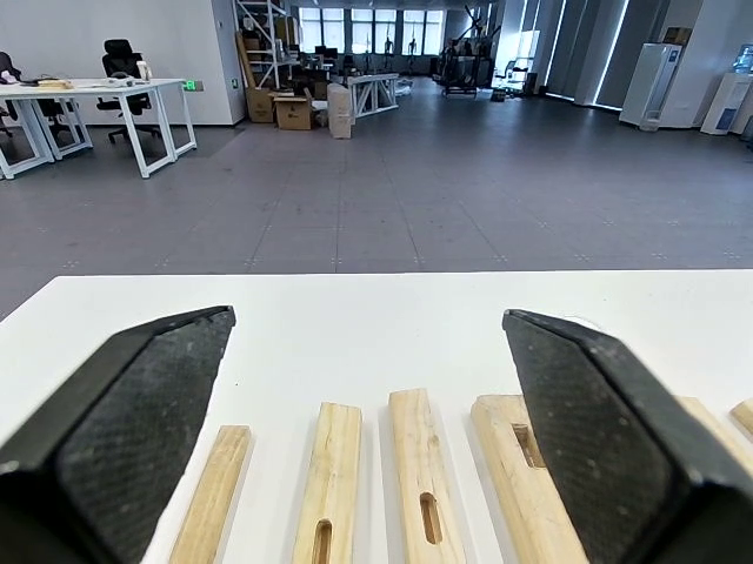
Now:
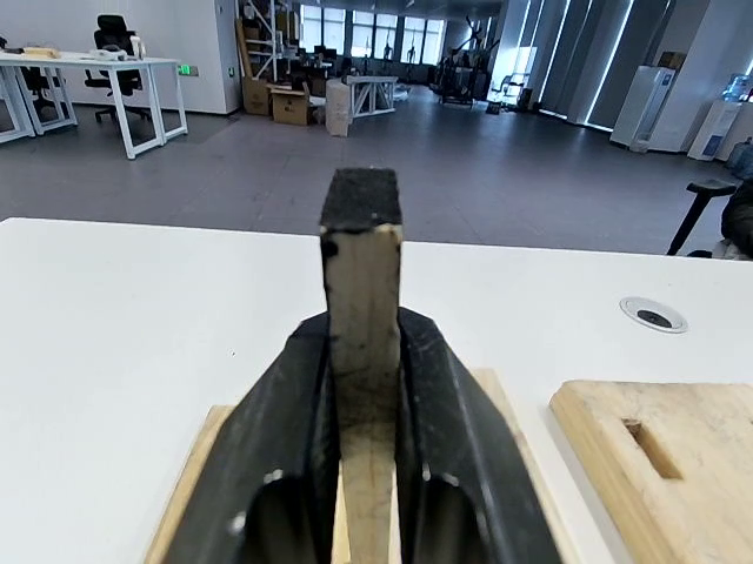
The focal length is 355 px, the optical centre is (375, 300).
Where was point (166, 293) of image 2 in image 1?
hidden
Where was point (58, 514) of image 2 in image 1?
hidden
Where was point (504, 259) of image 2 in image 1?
[463, 283]
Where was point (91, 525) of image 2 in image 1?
hidden
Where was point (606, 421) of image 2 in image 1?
[499, 425]
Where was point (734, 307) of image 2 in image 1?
[661, 316]
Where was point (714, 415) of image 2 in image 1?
hidden
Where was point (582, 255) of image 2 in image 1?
[534, 274]
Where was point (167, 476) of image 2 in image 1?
[191, 476]
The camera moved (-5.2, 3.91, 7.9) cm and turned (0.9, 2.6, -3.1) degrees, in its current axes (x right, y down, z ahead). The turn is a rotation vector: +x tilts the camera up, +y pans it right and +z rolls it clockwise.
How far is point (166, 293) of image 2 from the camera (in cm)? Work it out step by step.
Same point in image 1: hidden, so can't triangulate
Depth by eye ≈ 30.4 cm
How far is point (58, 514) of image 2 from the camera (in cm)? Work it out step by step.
Same point in image 1: hidden, so can't triangulate
Depth by eye ≈ 16.1 cm
